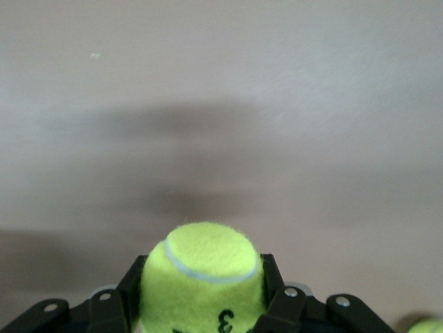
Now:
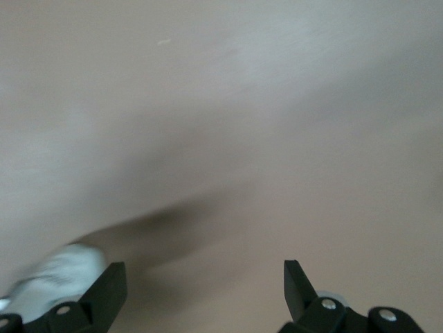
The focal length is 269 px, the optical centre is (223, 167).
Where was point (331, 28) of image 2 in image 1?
[284, 112]
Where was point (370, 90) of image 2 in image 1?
[307, 197]
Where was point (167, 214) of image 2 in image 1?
[39, 239]
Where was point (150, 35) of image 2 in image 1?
[77, 41]
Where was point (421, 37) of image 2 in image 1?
[383, 163]
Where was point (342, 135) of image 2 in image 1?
[259, 233]
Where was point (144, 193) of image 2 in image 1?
[19, 208]
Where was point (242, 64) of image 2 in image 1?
[170, 113]
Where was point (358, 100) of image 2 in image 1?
[290, 202]
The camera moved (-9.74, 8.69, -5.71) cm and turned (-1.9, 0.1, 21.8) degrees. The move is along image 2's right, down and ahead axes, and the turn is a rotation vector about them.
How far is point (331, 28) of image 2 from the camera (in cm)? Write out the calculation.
In image 1: (284, 112)
Lens distortion: small
Without the rotation = (284, 112) rotated by (1.9, -0.1, -21.8) degrees = (257, 84)
Disparity in x = 257 - 331 = -74 px
Pixels from centre = 257 - 223 = 34 px
Depth = (focal length * move right - pixels from centre * move ahead) / disparity = (269 * (-9.74) - 34 * (-5.71)) / (-74) = (-2620.06 - (-194.14)) / (-74) = -2425.92 / (-74) = 32.8 cm
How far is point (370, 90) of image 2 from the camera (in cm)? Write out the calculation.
In image 1: (307, 197)
Lens distortion: small
Without the rotation = (307, 197) rotated by (1.9, -0.1, -21.8) degrees = (310, 155)
Disparity in y = 155 - 90 = 65 px
Pixels from centre = 155 - 167 = -12 px
Depth = (focal length * move down - pixels from centre * move ahead) / disparity = (269 * 8.69 - (-12) * (-5.71)) / 65 = (2337.61 - 68.52) / 65 = 2269.09 / 65 = 34.9 cm
